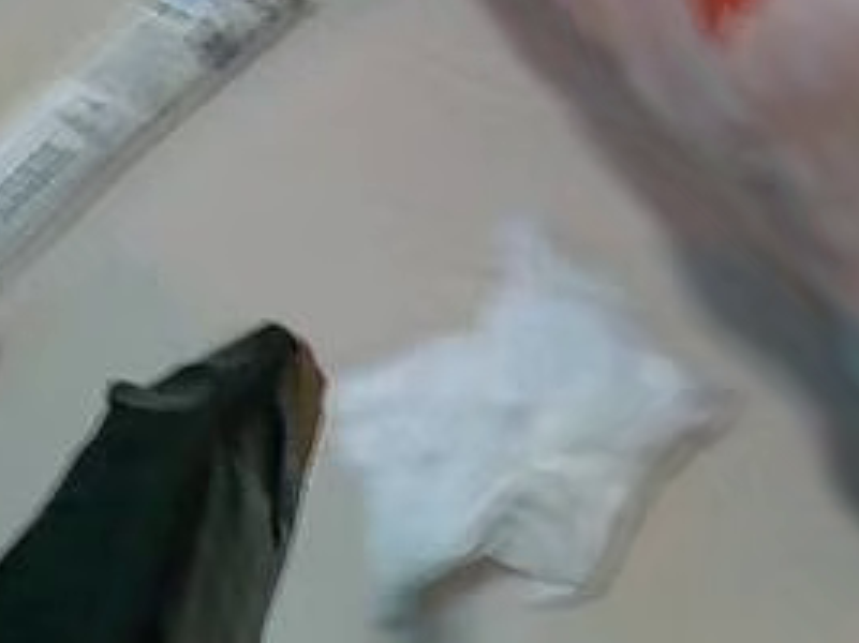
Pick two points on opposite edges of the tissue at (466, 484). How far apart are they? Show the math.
Physical size ≈ 5.4 cm
Endpoints: (373, 575), (634, 322)
Size in the image = √((634 - 373)² + (575 - 322)²) = 363 px
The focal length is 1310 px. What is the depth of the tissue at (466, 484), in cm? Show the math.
Depth = focal length × physical size / size in the image = 1310 × 5.4 / 363 = 19.5 cm
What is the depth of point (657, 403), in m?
0.195
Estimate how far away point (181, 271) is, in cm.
25.7
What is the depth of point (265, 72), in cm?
30.2
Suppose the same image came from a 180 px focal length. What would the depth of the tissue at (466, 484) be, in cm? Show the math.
Depth = focal length × physical size / size in the image = 180 × 5.4 / 363 = 2.7 cm
